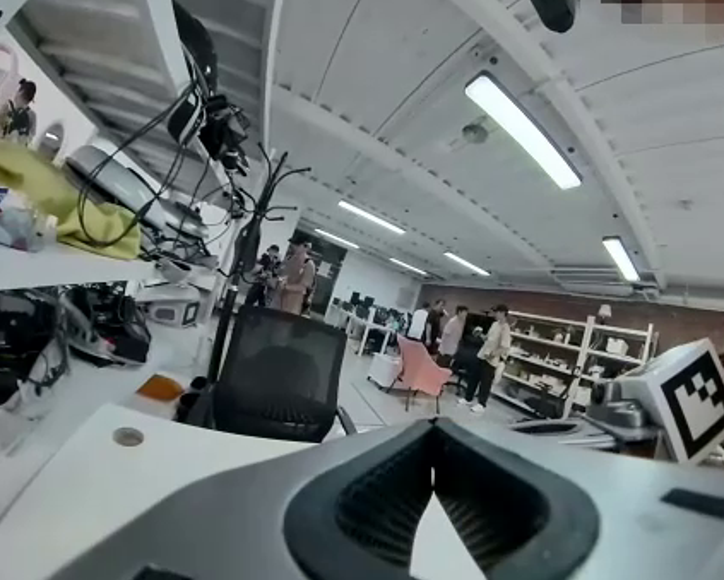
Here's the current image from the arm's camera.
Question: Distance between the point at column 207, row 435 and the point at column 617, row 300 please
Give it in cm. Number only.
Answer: 512.1

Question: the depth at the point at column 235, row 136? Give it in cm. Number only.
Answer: 65.8

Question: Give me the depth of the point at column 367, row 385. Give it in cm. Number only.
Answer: 367.4

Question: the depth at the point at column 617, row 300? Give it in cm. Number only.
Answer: 297.4

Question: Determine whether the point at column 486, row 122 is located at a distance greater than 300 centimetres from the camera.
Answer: no

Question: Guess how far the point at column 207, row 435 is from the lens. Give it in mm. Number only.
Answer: 490

